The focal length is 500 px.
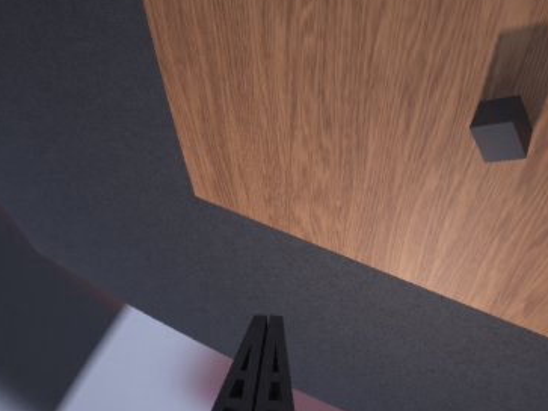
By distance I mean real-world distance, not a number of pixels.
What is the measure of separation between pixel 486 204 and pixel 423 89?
0.137 meters

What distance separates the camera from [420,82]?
39.3 centimetres

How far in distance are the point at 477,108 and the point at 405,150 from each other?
0.100 m

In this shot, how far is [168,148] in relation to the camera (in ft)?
7.976

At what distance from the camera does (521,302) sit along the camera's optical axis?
1.748 ft

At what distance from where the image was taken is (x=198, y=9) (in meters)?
0.455

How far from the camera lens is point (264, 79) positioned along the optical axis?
1.587 feet

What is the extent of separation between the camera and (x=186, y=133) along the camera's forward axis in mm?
624

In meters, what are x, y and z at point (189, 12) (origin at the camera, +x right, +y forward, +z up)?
(-0.085, 0.464, 0.188)

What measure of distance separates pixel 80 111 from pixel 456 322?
226.8cm

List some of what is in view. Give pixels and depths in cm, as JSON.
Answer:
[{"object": "cube", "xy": [501, 129], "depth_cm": 34.0}]

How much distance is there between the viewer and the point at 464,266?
0.540 metres

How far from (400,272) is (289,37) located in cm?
33.5

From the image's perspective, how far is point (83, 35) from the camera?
2074mm

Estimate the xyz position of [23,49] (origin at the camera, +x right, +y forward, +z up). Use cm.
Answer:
(-137.2, 241.9, 85.7)
